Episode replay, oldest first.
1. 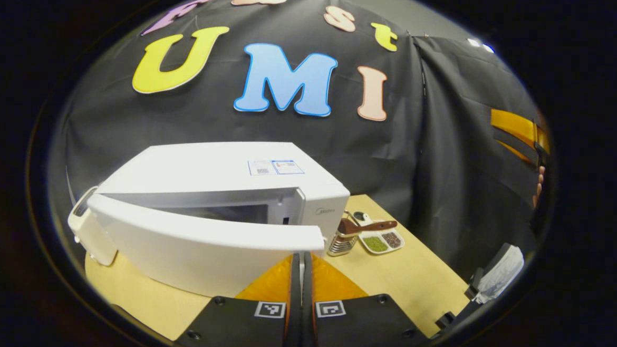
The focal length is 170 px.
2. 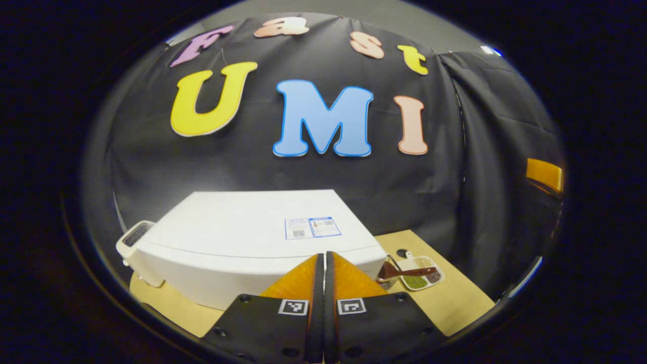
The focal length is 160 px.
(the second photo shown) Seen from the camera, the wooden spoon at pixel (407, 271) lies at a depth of 28 centimetres.
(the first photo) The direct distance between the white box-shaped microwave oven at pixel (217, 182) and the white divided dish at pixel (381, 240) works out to 50 centimetres.
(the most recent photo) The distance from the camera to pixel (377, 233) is 65 centimetres.
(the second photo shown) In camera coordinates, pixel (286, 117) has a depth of 49 centimetres.
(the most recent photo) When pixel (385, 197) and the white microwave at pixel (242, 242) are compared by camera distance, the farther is pixel (385, 197).
